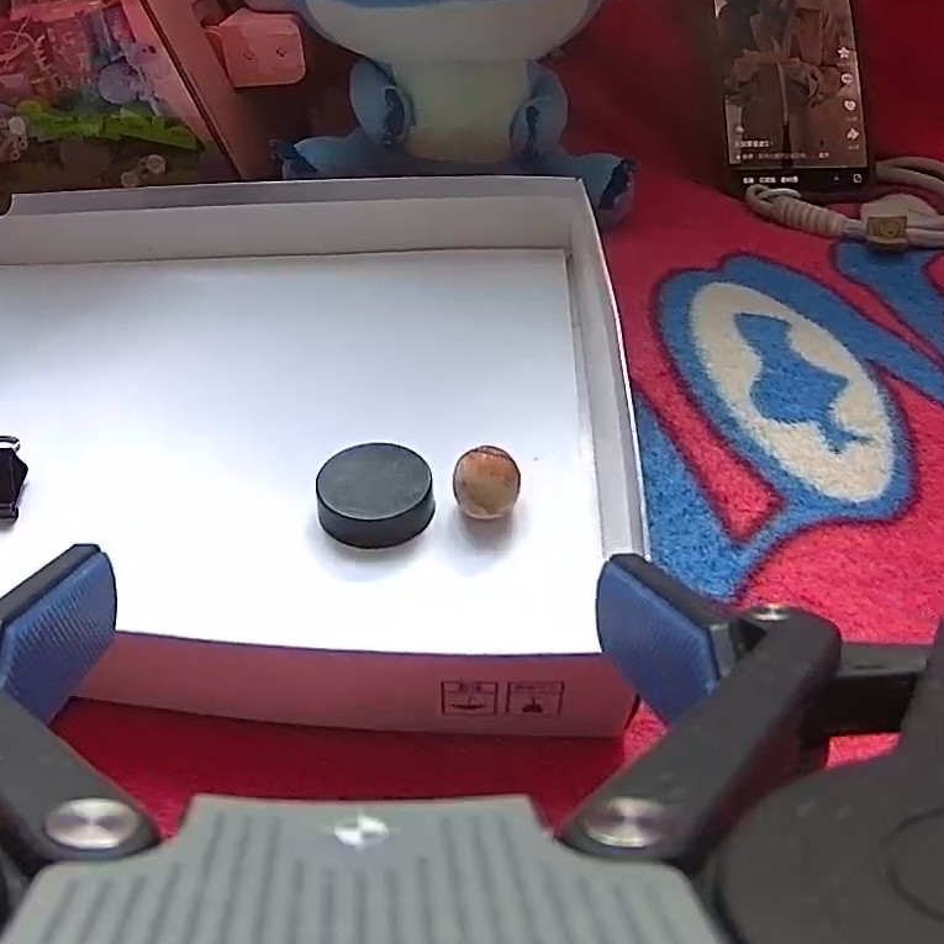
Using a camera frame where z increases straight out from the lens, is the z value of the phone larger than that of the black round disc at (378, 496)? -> Yes
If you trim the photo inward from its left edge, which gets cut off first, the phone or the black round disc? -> The black round disc
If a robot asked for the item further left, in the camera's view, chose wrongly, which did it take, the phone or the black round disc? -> The phone
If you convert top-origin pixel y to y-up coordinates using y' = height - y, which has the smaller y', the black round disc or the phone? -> The black round disc
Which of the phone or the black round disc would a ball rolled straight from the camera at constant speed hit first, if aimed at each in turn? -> The black round disc
